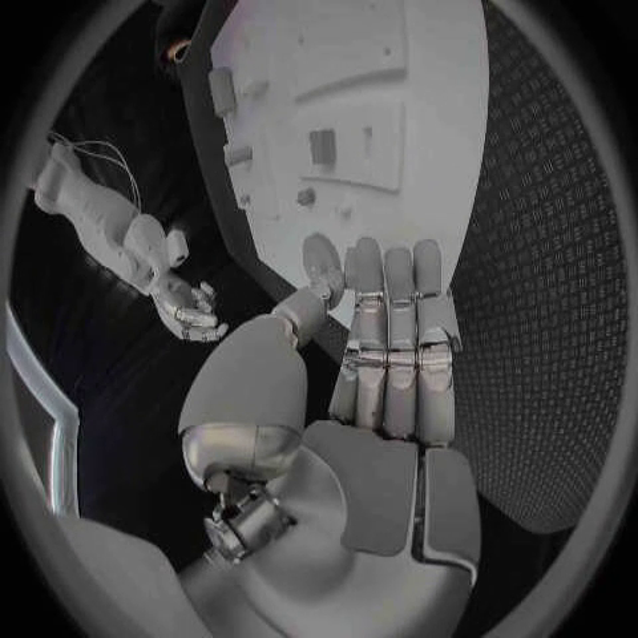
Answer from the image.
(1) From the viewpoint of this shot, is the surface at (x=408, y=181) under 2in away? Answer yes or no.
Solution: No
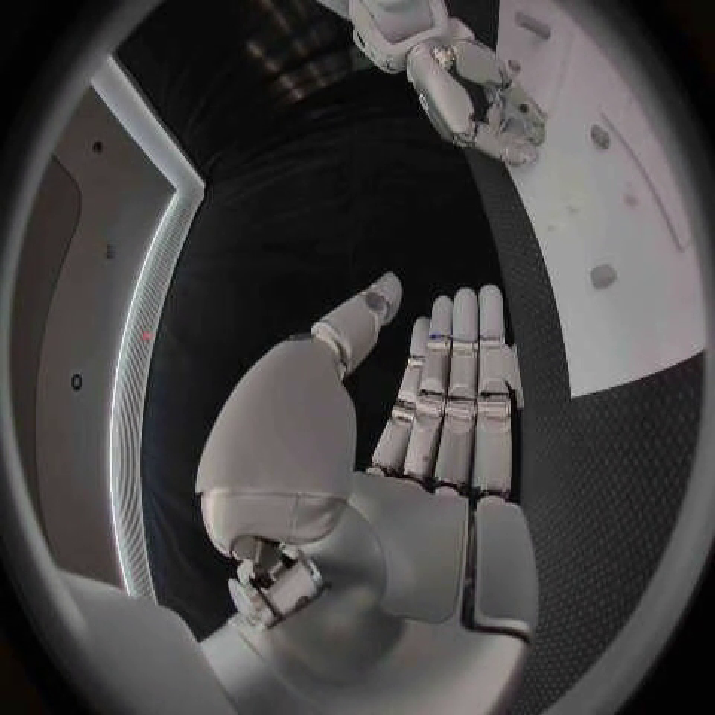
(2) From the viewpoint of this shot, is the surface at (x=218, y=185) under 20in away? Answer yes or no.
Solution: No
